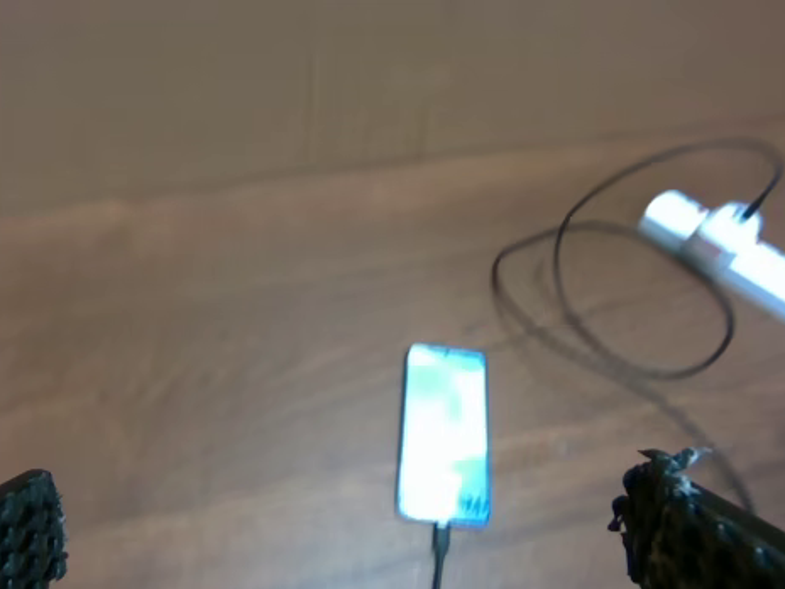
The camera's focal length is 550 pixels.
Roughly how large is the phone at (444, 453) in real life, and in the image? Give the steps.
True size ≈ 16.4 cm
Edges: (444, 346), (444, 523)
Apparent size = 523 − 346 = 177 px
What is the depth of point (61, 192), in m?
0.623
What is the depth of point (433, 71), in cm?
61.8
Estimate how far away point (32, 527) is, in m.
0.080
